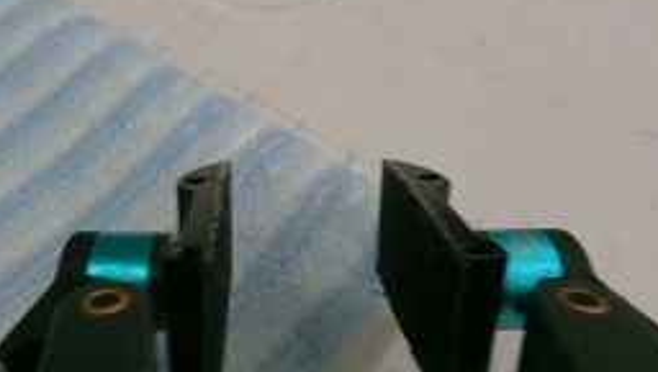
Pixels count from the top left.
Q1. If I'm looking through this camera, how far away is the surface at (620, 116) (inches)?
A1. Around 7.5 inches.

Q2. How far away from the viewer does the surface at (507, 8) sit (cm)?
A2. Around 22.1 centimeters.

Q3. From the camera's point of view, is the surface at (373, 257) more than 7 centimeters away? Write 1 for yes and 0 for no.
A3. 1

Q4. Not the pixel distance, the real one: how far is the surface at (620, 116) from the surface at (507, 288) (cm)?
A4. Around 13.5 centimeters.

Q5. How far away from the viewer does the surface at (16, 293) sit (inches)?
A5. Around 5.1 inches.

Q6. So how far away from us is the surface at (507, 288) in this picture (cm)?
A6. Around 7.9 centimeters.

